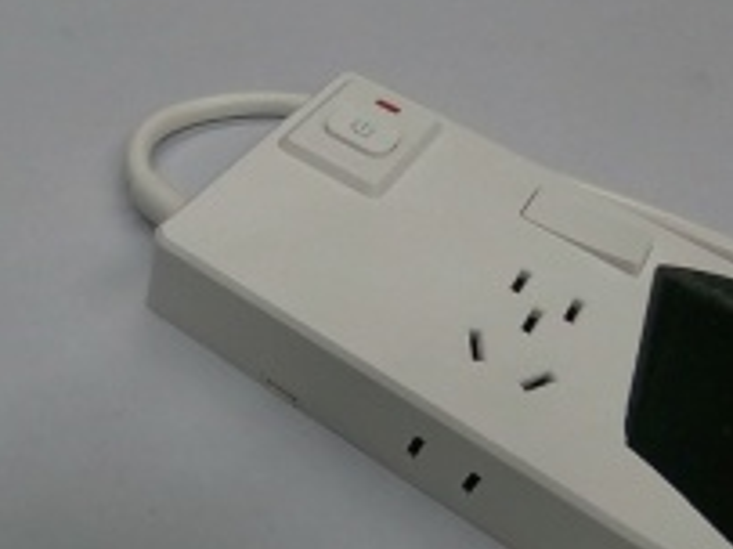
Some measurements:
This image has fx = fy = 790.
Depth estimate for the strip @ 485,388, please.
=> Looks like 15.9 centimeters.
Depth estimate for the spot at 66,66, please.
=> Looks like 23.3 centimeters.
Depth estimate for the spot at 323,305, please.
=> Looks like 16.4 centimeters.
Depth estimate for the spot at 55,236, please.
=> Looks like 18.8 centimeters.
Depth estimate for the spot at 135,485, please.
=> Looks like 15.2 centimeters.
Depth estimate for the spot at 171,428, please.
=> Looks like 16.3 centimeters.
